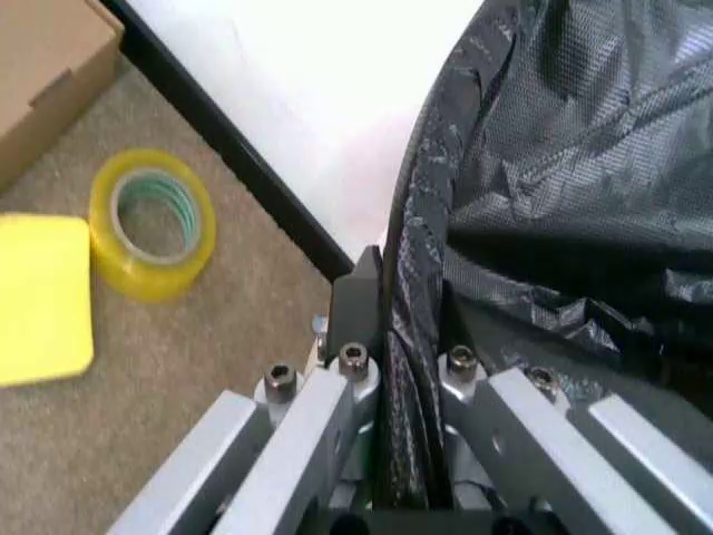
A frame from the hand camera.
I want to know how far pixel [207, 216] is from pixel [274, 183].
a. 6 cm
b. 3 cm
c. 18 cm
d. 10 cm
d.
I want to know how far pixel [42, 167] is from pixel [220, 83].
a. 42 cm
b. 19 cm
b.
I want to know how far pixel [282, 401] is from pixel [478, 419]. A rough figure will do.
5 cm
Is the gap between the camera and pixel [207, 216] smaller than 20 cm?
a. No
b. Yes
a.
